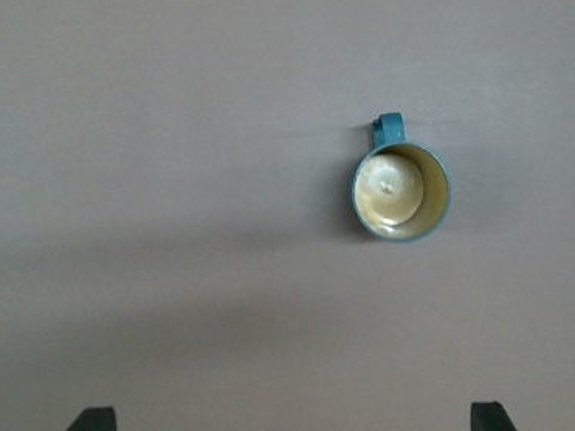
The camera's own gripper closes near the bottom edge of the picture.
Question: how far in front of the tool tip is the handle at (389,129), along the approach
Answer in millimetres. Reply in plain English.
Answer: Along the tool axis, the handle at (389,129) sits beyond the tool tip by 372 millimetres.

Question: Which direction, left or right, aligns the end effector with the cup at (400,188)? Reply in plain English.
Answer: To reach the cup at (400,188), the hand has to go right.

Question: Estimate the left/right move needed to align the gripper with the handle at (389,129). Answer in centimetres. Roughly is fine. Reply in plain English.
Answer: The lateral move that lines the hand up with the handle at (389,129) is 6 centimetres right.

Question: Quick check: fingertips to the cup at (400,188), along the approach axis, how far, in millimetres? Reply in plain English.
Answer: To be level with the cup at (400,188), the gripper must still advance 423 millimetres.

